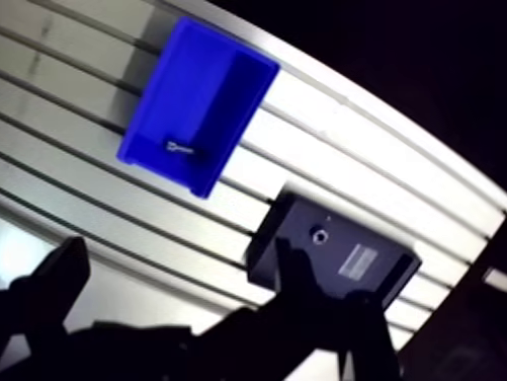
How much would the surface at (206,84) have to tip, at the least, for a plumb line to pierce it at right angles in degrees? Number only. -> 2
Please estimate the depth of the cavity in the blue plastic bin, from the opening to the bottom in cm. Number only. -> 6.9
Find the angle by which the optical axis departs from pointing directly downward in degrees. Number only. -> 24
